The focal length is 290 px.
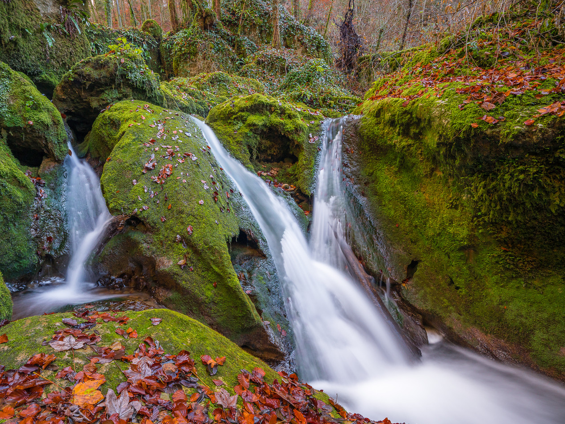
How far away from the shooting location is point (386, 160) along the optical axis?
22.7ft

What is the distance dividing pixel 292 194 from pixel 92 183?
4.66 meters

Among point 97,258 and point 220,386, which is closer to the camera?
point 220,386

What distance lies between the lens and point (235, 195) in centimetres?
573

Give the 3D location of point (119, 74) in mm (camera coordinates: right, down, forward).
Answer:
(-4120, -3431, 6896)

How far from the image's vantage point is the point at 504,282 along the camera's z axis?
213 inches

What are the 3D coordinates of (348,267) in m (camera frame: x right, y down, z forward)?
(1.37, 1.20, 6.35)

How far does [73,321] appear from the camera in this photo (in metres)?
2.40

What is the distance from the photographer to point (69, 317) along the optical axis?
2.44 metres

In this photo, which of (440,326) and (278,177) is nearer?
(440,326)

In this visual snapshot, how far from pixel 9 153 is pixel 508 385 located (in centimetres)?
971

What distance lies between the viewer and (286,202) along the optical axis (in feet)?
22.7

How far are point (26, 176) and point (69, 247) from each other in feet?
5.20

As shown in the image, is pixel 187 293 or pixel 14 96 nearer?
pixel 187 293

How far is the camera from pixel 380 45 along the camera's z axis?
1535 centimetres

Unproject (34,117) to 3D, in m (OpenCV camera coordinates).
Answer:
(-5.00, -1.90, 5.34)

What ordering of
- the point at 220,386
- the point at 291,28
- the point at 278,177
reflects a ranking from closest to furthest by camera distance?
1. the point at 220,386
2. the point at 278,177
3. the point at 291,28

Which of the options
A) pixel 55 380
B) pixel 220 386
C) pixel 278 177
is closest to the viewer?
pixel 55 380

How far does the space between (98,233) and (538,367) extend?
7.99 m

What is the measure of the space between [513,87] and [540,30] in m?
1.78

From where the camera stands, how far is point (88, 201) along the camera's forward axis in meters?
5.65

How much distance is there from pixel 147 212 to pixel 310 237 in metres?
3.63

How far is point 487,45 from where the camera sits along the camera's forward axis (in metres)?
6.33
